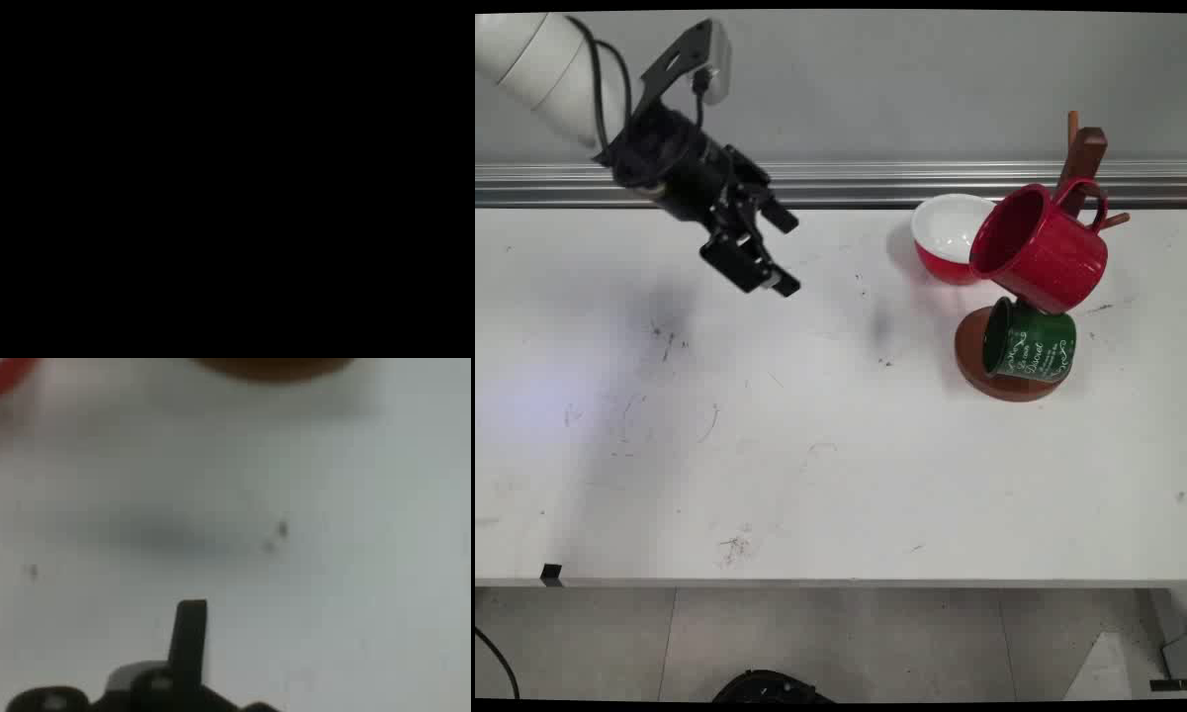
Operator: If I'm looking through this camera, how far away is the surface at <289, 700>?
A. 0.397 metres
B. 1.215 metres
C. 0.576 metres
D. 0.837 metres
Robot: A
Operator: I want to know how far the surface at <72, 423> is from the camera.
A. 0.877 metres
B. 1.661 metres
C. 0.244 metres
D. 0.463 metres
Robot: D
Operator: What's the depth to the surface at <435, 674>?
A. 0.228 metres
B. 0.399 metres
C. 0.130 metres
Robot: B
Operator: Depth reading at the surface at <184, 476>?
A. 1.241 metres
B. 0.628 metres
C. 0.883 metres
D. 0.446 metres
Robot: D
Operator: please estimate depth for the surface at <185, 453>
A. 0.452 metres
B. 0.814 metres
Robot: A
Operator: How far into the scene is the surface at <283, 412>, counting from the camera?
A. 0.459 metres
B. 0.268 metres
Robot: A
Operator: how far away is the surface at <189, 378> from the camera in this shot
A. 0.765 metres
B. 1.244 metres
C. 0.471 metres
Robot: C
